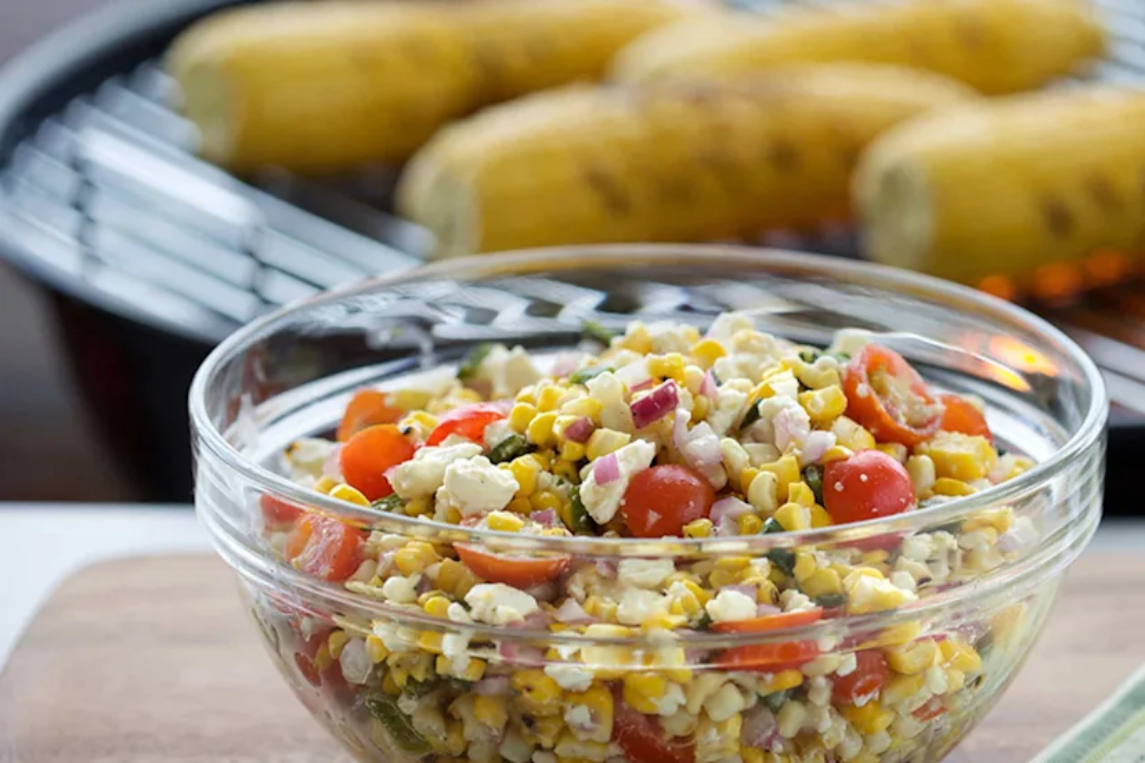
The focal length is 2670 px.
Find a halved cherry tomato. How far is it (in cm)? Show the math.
Location: (512, 567)
Endpoints: (461, 559), (563, 571)
Apparent span = √((563 − 461)² + (571 − 559)²) = 103 px
Real span ≈ 2.5 cm
Distance from the camera = focal length × real span / apparent span = 2670 × 2.5 / 103 = 64.8 cm
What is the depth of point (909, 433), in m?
0.725
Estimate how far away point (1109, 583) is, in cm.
88.8
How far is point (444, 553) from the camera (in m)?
0.657
